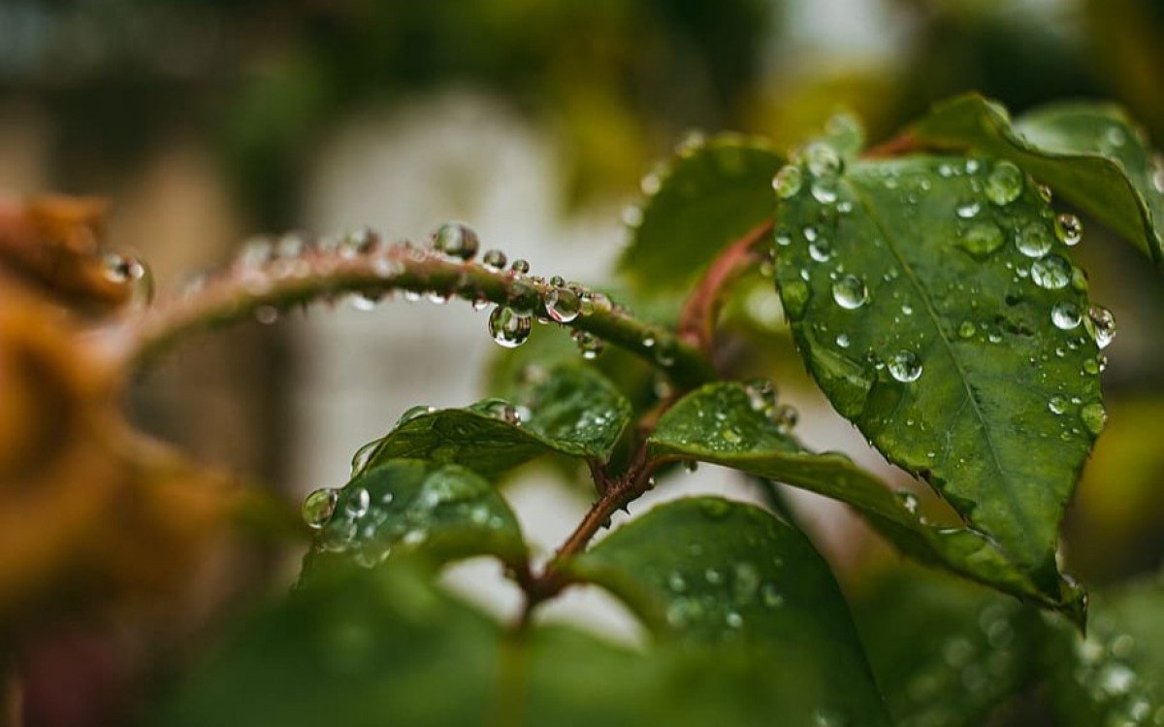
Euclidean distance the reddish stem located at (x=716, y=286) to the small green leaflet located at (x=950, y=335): 1.0 inches.
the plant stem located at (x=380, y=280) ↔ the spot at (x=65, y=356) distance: 2.2 inches.
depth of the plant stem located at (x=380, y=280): 5.4 inches.
